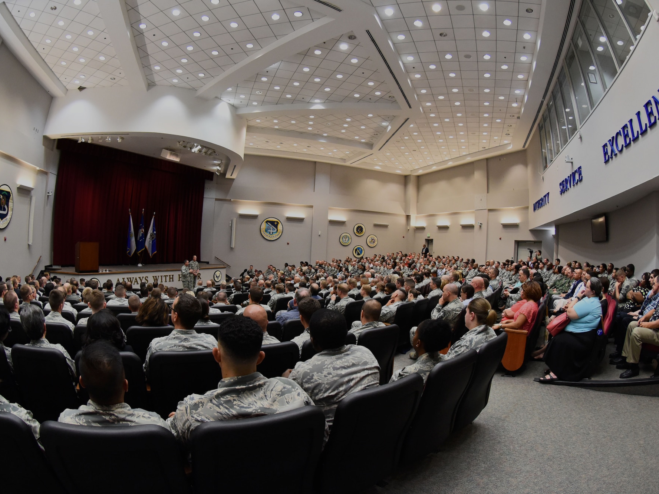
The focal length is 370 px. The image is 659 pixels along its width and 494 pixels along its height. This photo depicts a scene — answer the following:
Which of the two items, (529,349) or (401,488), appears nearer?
(401,488)

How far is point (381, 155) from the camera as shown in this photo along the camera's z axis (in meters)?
17.4

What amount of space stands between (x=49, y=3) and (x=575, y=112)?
412 inches

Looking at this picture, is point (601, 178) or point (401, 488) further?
point (601, 178)

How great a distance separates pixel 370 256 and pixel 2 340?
721 inches

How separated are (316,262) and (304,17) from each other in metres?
11.2

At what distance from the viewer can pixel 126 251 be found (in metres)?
13.3

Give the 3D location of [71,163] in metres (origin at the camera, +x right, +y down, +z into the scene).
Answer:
(-7.95, -2.56, 11.20)

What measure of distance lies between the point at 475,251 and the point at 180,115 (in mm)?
13907

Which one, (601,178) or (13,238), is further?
(13,238)

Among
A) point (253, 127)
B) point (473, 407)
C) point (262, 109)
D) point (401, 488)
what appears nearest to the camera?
point (401, 488)

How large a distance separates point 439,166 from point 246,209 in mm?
10021

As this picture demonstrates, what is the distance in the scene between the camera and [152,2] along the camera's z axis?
6.65 meters

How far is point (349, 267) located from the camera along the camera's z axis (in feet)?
49.5

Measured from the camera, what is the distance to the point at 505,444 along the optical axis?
245cm

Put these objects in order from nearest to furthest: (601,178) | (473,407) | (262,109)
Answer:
(473,407), (601,178), (262,109)

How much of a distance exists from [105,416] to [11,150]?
10053 millimetres

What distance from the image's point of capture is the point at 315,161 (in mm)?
18301

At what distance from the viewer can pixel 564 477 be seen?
2096 mm

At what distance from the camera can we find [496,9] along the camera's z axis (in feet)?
21.8

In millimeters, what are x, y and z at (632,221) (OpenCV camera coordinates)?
(5819, -492, 7233)

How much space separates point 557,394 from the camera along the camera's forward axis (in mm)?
3331

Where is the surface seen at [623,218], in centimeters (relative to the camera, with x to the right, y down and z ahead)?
(601, -59, 769)
